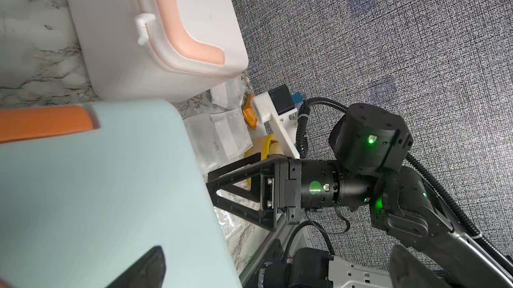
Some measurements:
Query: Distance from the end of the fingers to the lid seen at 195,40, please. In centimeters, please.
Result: 21.7
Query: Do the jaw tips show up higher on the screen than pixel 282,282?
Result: yes
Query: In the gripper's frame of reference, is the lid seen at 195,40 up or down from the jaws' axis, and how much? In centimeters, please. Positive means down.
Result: -6.0
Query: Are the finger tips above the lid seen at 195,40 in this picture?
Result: no
